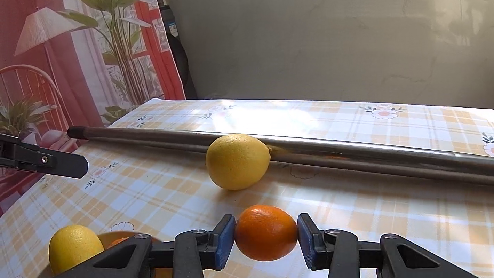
In camera coordinates, the long metal pole has a depth of 8 inches.
